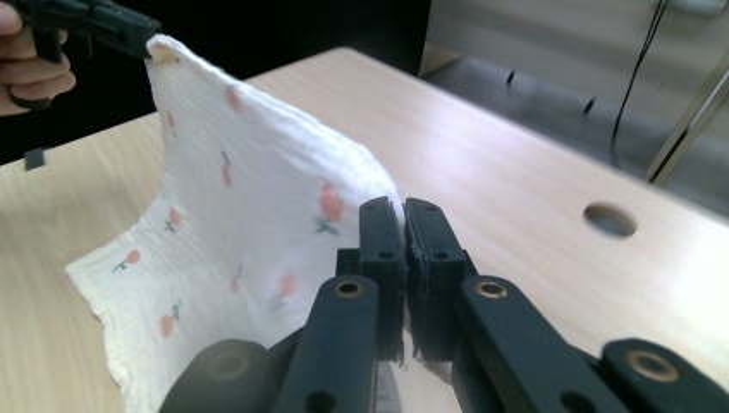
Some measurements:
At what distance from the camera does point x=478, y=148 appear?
478 millimetres

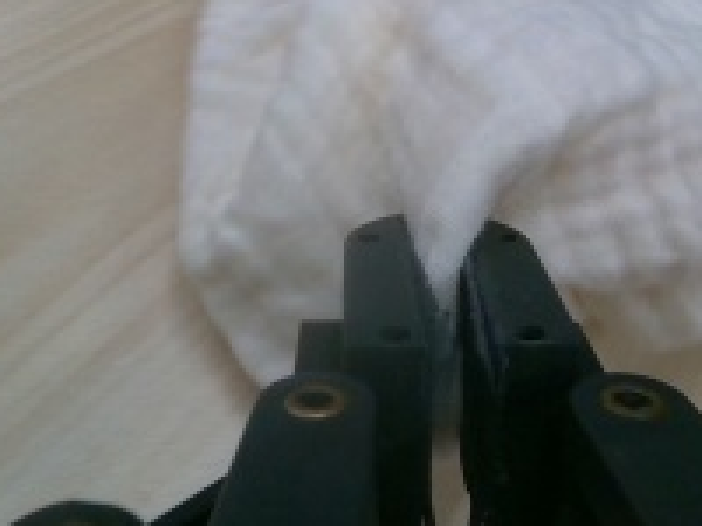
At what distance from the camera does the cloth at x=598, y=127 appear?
114 millimetres

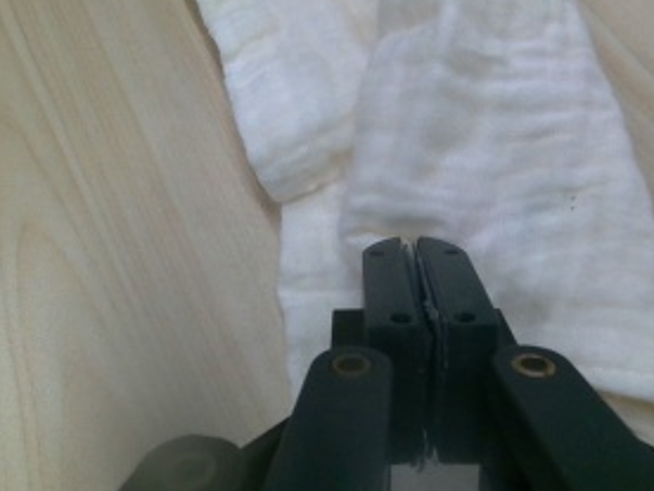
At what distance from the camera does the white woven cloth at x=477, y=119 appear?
99 millimetres

